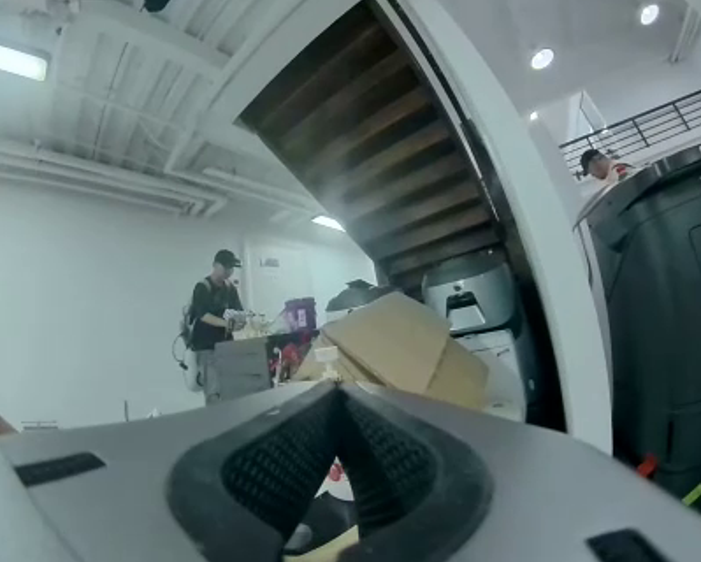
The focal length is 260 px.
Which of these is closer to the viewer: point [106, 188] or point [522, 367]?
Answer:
point [522, 367]
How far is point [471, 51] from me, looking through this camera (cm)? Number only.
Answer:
65
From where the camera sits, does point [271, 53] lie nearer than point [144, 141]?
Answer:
Yes
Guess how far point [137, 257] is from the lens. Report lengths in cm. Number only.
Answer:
228
